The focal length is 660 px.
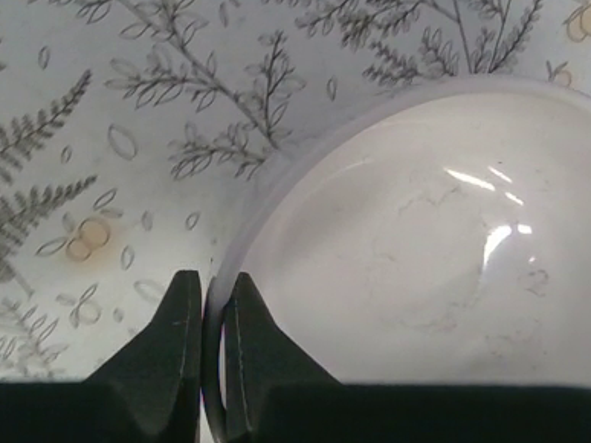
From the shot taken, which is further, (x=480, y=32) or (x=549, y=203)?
(x=480, y=32)

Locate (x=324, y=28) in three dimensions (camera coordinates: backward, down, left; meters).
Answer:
(-0.180, -0.053, -0.008)

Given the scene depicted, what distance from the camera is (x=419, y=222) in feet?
0.579

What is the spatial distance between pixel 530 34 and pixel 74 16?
5.23 inches

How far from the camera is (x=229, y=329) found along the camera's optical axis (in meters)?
0.106

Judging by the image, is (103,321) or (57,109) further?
(103,321)

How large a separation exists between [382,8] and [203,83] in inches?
2.14

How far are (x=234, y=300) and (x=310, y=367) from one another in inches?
1.31

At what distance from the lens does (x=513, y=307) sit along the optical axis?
18.2 centimetres

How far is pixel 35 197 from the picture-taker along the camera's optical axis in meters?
0.170

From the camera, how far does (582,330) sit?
174 millimetres

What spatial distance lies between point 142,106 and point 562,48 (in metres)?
0.129

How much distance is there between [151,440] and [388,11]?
0.162m

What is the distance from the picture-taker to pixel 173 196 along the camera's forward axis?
0.183 meters

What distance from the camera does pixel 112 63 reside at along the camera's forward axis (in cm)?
16.5

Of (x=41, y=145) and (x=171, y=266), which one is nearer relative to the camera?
(x=41, y=145)

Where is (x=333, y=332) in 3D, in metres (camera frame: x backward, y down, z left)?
(-0.182, 0.030, -0.010)

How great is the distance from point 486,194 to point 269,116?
6.1cm

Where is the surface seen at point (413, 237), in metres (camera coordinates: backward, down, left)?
(-0.178, 0.004, -0.031)

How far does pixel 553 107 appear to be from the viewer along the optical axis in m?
0.146

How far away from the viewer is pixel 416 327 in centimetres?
18.7
